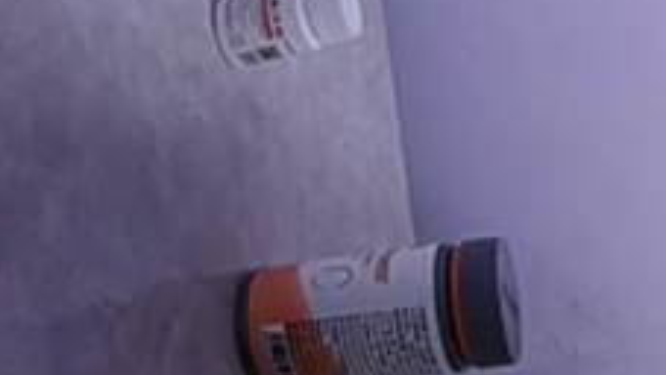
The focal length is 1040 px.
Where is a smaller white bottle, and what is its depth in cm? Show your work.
Position in the image: (288, 19)
Edges: (215, 36), (358, 2)
Size in the image = sqrt((358 - 215)**2 + (36 - 2)**2) = 147 px
Physical size ~ 6.3 cm
Distance from the camera = focal length * physical size / size in the image = 1040 * 6.3 / 147 = 44.6 cm
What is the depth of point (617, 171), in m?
0.781
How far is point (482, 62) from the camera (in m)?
0.813
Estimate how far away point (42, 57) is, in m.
0.306
